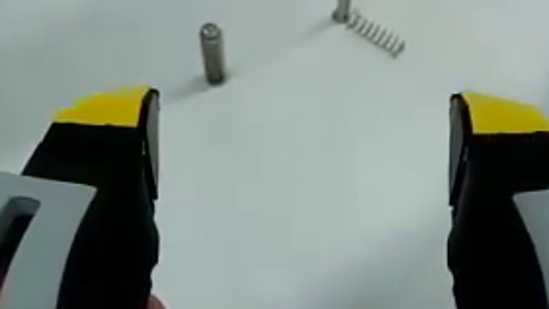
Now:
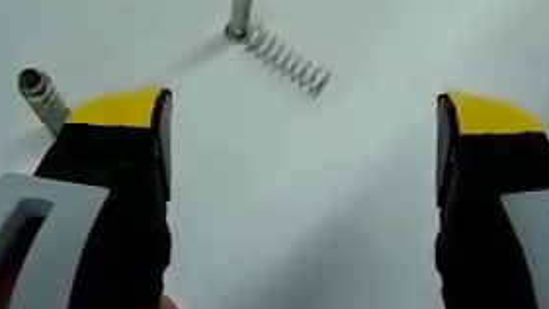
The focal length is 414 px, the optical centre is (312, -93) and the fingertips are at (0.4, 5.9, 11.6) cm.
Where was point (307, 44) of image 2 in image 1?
[390, 24]
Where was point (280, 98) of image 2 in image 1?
[369, 59]
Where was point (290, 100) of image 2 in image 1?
[376, 61]
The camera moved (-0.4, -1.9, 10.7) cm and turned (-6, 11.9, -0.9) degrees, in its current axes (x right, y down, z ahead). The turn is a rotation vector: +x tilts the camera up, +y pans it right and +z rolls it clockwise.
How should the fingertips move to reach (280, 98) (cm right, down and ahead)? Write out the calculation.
Match in image 1: (369, 59)
Lens distortion: large, but it mostly cancels out here
Corrected for the turn = (369, 59) rotated by (6, -11.9, 0.9) degrees = (280, 11)
Disparity in y = 11 − 98 = -87 px
Pixels from centre = 11 − (-93) = 104 px
Depth = (focal length × move down − pixels from centre × move ahead) / disparity = (414 × (-1.9) − 104 × 10.7) / (-87) = (-786.6 − 1112.8) / (-87) = -1899.4 / (-87) = 21.8 cm
Right of the camera ≈ -1.8 cm
Down from the camera ≈ 10.9 cm
From the fingertips = (right, down, depth) − fingertips = (-1.8, 10.9, 21.8) − (0.4, 5.9, 11.6) = (-2.2, 5.0, 10.2) cm
Between the fingers? no
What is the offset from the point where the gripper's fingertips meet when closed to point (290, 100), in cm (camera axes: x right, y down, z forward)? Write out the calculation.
Match in image 1: (376, 61)
Lens distortion: large, but it mostly cancels out here
Corrected for the turn = (376, 61) rotated by (6, -11.9, 0.9) degrees = (287, 12)
Disparity in y = 12 − 100 = -88 px
Pixels from centre = 12 − (-93) = 105 px
Depth = (focal length × move down − pixels from centre × move ahead) / disparity = (414 × (-1.9) − 105 × 10.7) / (-88) = (-786.6 − 1123.5) / (-88) = -1910.1 / (-88) = 21.7 cm
Right of the camera ≈ -1.2 cm
Down from the camera ≈ 11.0 cm
From the fingertips = (right, down, depth) − fingertips = (-1.2, 11.0, 21.7) − (0.4, 5.9, 11.6) = (-1.6, 5.1, 10.1) cm
Between the fingers? no
